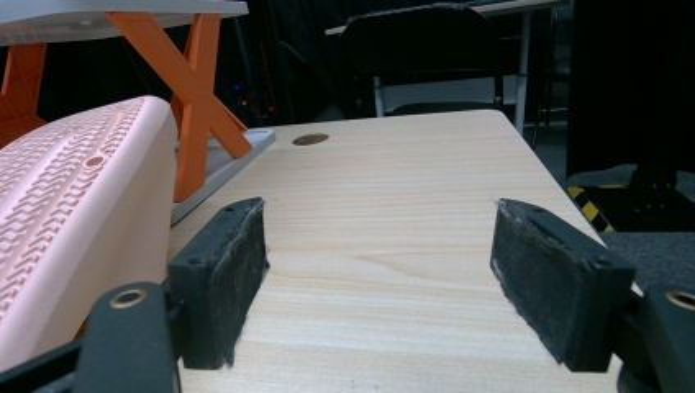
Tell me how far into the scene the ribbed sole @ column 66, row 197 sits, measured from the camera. around 165 mm
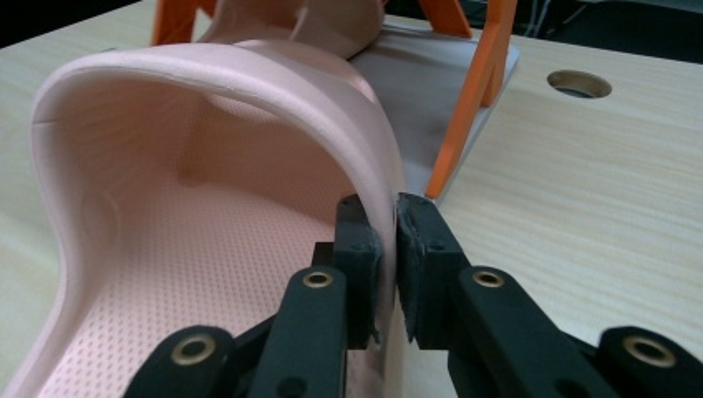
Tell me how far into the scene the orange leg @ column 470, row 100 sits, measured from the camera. around 178 mm
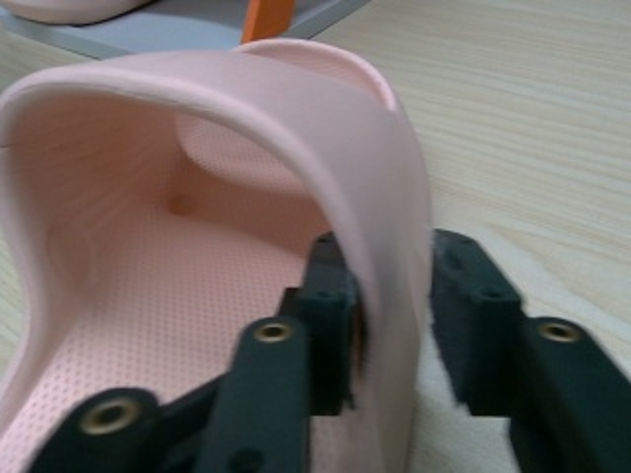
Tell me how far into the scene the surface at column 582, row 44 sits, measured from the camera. around 250 mm
